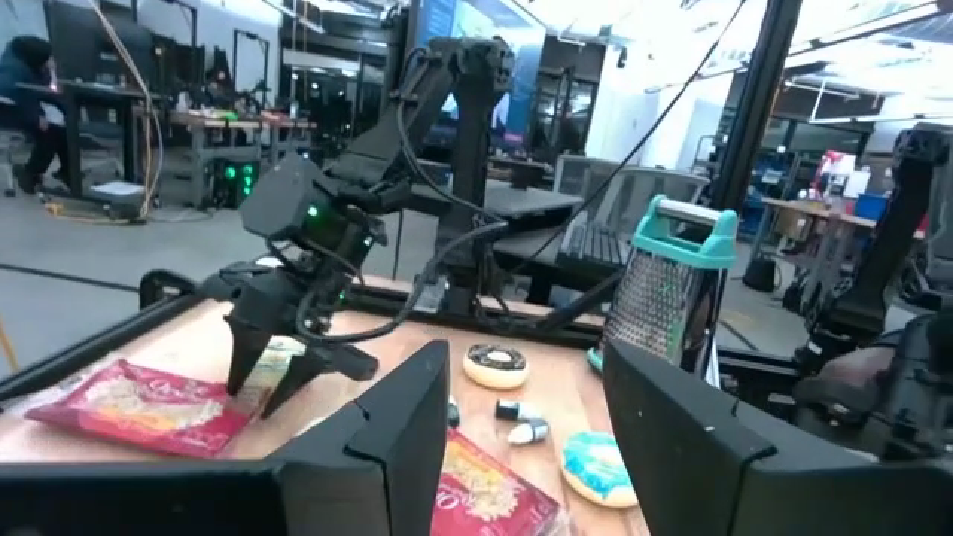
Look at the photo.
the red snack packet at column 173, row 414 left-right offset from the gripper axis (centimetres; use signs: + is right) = -28
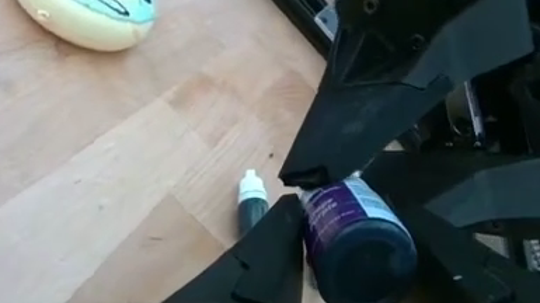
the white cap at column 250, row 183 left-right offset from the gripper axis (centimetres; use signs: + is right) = -4
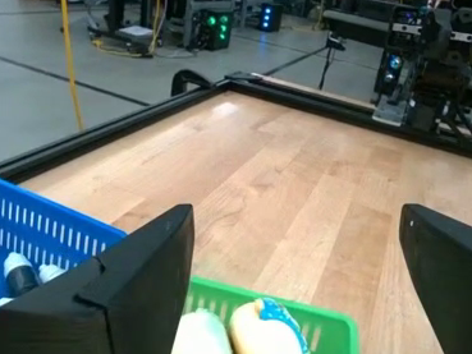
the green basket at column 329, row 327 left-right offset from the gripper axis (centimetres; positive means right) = 3
